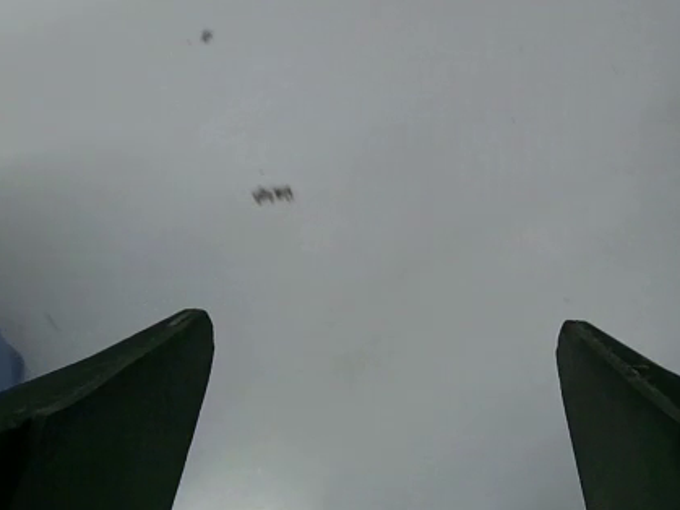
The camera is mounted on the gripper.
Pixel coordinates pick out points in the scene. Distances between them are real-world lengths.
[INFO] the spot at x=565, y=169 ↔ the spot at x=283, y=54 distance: 10.0 inches.
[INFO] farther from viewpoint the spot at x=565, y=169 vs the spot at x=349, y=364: The spot at x=565, y=169.
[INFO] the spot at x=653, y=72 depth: 21.4 inches.
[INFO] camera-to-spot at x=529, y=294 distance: 17.7 inches.
